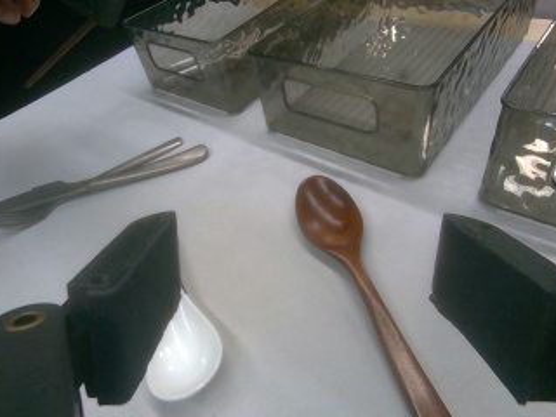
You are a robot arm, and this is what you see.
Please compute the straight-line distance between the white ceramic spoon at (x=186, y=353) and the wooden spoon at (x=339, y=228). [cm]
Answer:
11.9cm
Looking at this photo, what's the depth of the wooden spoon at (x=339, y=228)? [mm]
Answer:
242mm
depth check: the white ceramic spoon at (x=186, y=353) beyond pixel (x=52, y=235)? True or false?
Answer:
False
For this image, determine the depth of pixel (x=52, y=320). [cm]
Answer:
6.1cm
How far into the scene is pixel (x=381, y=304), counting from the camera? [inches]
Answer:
8.3in
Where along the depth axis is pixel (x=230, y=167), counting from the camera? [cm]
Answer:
32.7cm
